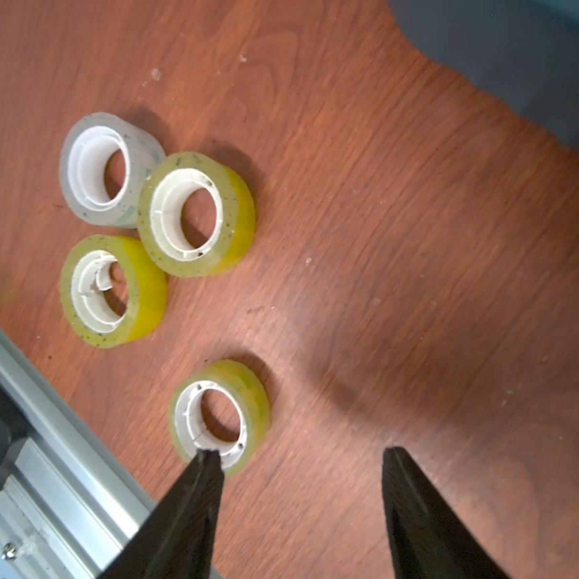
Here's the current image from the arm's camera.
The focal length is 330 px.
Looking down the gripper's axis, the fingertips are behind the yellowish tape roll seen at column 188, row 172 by 3.0 in.
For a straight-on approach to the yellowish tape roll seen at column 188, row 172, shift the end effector 2.0 in left and 2.7 in up.
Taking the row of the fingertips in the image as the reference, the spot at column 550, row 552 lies below it.
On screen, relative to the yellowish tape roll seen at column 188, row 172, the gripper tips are lower.
